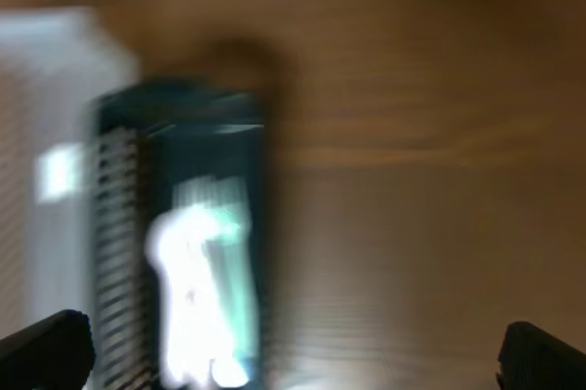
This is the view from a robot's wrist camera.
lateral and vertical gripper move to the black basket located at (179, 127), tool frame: left by 10.4 cm, then down by 3.9 cm
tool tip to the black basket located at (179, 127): 32.5 cm
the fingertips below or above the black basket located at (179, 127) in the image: below
